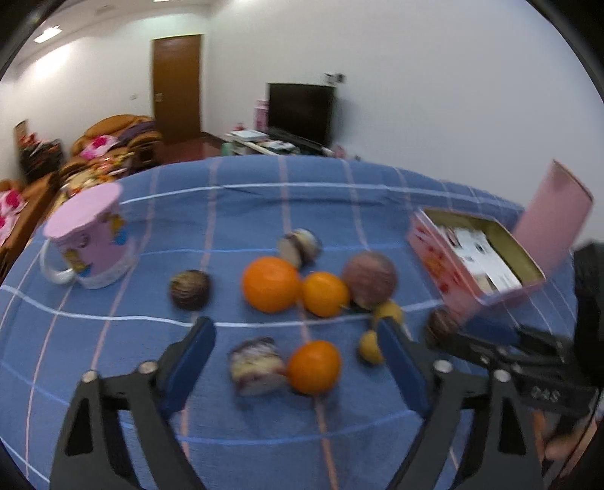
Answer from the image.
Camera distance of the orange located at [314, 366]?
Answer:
approximately 12.8 cm
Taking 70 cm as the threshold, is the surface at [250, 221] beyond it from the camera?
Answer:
no
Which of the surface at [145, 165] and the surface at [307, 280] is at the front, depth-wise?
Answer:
the surface at [307, 280]
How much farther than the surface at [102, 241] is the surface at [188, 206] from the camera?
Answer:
approximately 10.3 cm
